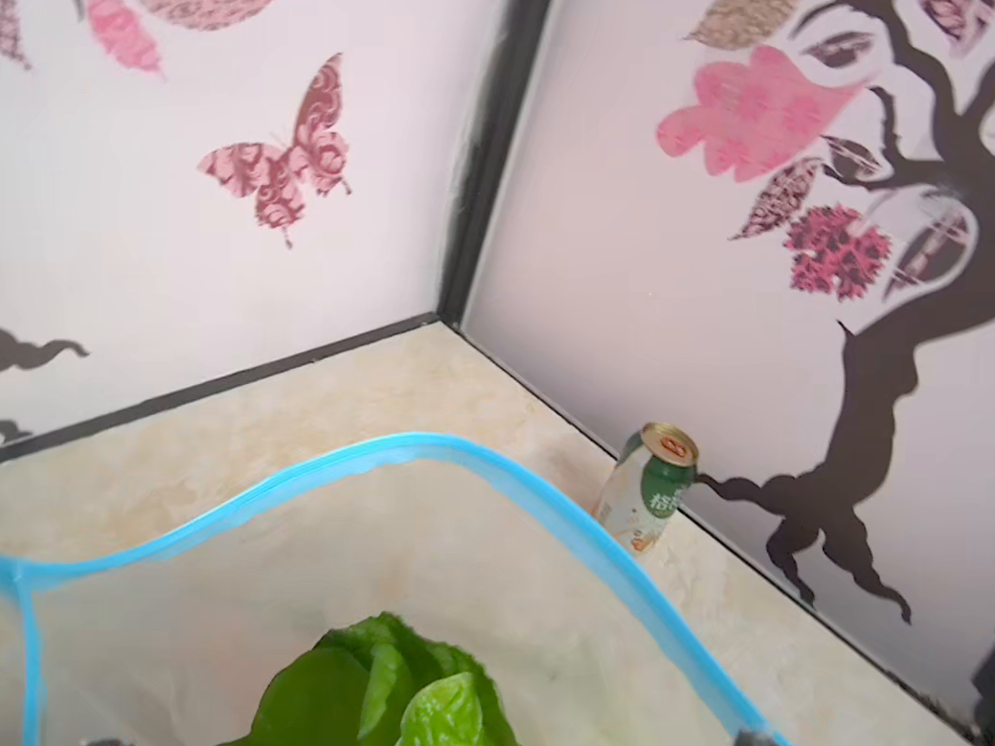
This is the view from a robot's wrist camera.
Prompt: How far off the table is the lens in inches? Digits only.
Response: 17.1

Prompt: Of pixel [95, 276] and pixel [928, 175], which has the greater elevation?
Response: pixel [928, 175]

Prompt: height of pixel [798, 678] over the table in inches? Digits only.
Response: 0.0

